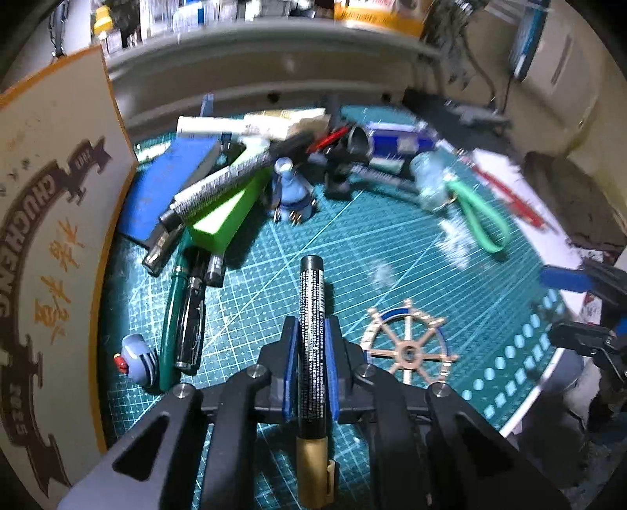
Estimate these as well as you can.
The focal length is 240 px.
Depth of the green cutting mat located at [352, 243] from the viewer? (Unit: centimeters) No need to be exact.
About 18 cm.
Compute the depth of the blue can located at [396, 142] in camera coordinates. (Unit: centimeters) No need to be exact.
Depth: 20 cm.
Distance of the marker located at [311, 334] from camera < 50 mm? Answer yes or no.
No
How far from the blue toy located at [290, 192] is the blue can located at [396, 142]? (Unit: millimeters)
122 mm
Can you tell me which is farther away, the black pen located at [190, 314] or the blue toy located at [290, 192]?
The more distant is the blue toy.
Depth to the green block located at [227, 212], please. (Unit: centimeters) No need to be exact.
It's roughly 14 cm from the lens.
